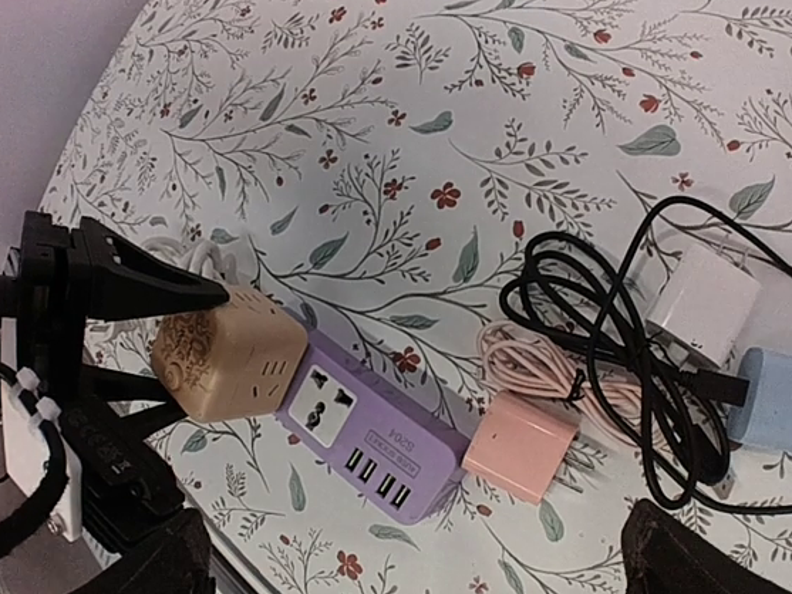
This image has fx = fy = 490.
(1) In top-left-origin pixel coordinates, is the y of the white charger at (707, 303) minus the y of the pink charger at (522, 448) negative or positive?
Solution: negative
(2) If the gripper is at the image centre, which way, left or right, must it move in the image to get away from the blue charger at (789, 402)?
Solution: left
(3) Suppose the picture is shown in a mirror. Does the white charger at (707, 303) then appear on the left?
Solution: yes
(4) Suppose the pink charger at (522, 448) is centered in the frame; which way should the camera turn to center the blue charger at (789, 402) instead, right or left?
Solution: right
